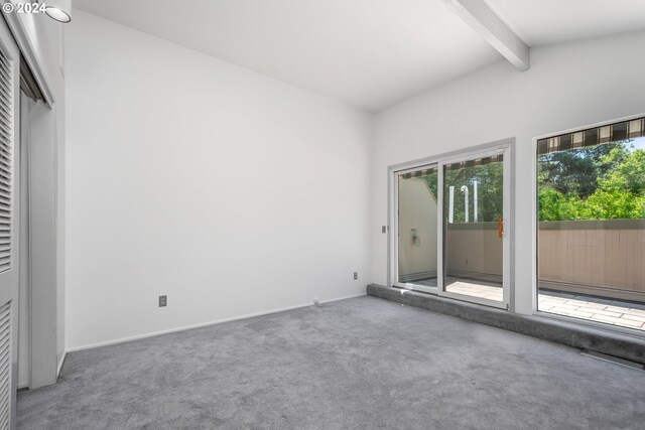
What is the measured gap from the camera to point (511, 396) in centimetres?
204

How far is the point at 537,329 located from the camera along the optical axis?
3.09 meters

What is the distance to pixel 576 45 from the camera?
3004mm

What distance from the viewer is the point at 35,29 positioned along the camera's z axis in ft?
5.46

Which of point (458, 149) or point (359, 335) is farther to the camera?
point (458, 149)

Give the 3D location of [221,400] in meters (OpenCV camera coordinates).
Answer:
(-0.65, 1.18, 2.00)

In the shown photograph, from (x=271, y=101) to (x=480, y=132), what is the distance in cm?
261

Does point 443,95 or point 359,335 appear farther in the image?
point 443,95

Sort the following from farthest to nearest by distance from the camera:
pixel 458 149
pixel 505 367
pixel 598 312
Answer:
pixel 458 149
pixel 598 312
pixel 505 367

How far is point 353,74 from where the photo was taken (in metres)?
3.95

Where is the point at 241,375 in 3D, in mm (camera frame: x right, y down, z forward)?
(-604, 1192, 2336)

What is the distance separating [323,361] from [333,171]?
9.27 ft

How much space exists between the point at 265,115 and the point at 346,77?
1.14 m

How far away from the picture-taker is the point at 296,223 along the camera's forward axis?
4.26 meters

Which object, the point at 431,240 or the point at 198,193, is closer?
the point at 198,193

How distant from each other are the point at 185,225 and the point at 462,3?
3202mm

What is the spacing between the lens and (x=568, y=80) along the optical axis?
305cm

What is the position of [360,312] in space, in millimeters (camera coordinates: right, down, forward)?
(481, 1245, 3998)

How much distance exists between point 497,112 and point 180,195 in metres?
3.65

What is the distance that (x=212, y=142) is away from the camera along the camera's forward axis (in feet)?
11.6

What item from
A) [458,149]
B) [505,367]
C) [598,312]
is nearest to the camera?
[505,367]

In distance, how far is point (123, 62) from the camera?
9.93ft

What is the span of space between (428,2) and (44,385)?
415 centimetres
